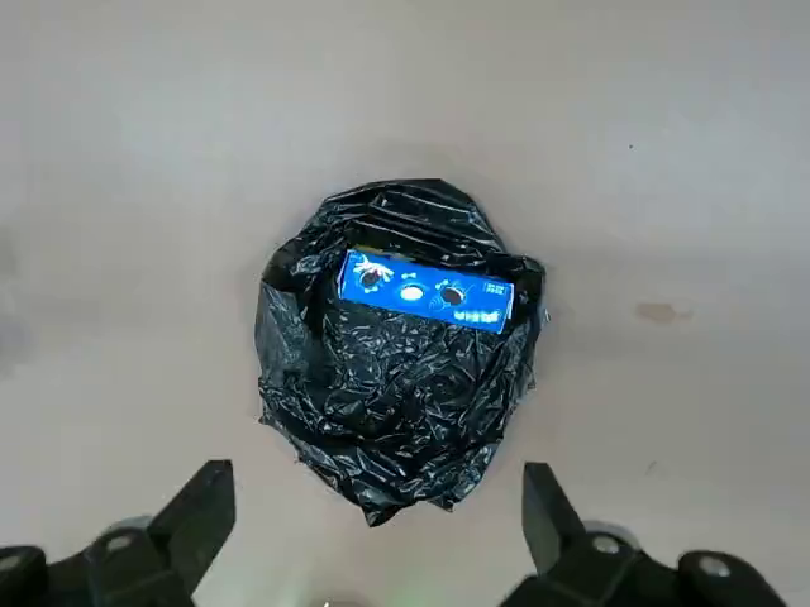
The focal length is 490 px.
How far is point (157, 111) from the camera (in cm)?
52.6
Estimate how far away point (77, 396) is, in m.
0.609
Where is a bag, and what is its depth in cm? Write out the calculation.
Location: (391, 417)
Edge pixels: (296, 451), (500, 238)
Span in the image = sqrt((500 - 296)^2 + (451 - 238)^2) = 295 px
Physical span: about 33.2 cm
Depth = focal length * physical span / span in the image = 490 * 33.2 / 295 = 55.1 cm
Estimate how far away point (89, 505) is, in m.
0.648
